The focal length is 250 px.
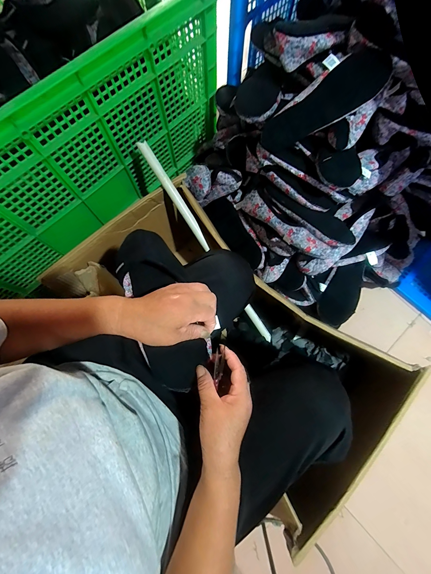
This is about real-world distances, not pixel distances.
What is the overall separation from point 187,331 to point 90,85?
49.0 cm

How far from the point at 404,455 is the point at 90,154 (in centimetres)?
128.2

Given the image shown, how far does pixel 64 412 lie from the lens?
0.865ft

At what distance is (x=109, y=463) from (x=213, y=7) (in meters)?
0.849

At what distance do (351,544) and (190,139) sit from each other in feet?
4.473

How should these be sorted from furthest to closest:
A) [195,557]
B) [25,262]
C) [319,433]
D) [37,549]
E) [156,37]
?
[25,262]
[156,37]
[319,433]
[195,557]
[37,549]

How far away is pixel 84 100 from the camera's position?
0.480 m

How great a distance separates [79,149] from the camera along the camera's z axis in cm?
54.0

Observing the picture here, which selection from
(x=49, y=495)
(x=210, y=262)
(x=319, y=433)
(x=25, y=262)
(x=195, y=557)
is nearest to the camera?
(x=49, y=495)

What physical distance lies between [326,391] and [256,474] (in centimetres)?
14.7

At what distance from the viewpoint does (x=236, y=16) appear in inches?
22.92

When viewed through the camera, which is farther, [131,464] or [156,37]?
[156,37]

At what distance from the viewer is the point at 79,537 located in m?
0.206

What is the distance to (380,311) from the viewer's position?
0.848 m

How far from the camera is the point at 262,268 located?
648 mm

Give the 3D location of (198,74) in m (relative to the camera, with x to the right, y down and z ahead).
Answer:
(-0.043, -0.541, 0.635)

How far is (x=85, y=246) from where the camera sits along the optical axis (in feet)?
1.980

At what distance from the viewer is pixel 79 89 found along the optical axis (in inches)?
17.88

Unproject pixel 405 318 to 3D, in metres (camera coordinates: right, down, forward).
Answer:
(0.643, 0.105, 0.844)

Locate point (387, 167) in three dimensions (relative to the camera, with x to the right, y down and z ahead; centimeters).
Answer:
(41.8, -29.1, 60.9)

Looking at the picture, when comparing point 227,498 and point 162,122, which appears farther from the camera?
point 162,122

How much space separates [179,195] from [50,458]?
0.573 m

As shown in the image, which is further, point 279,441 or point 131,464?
point 279,441
